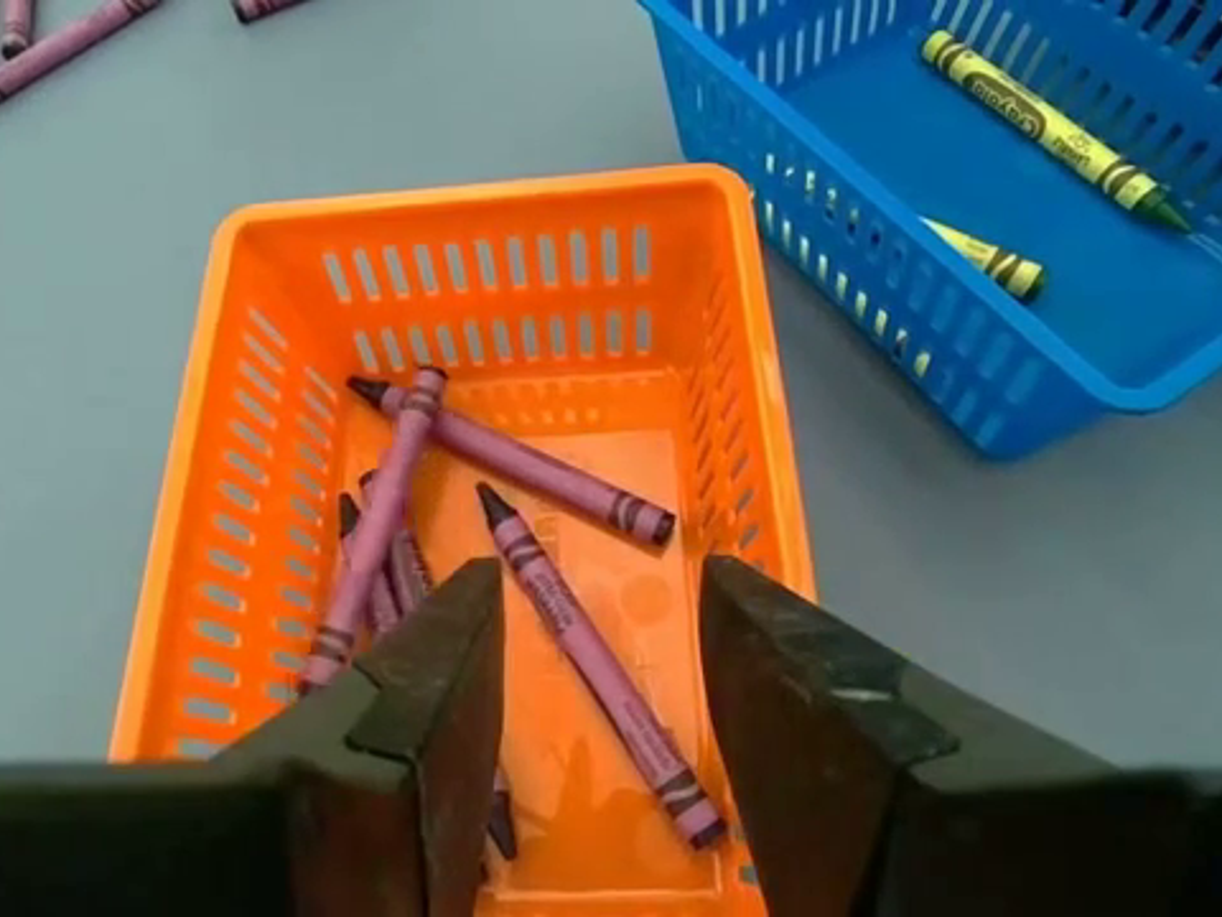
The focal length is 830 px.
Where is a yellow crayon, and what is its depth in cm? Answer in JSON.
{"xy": [1001, 92], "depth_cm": 23.1}
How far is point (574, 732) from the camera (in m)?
0.179
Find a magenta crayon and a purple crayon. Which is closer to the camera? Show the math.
Magenta crayon: at (39, 67), depth ≈ 29.5 cm
Purple crayon: at (663, 765), depth ≈ 16.7 cm
Compare the depths: 16.7 < 29.5
Answer: purple crayon
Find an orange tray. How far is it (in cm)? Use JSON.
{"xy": [571, 289], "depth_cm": 19.1}
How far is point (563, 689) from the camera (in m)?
0.183
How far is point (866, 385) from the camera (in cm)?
20.6
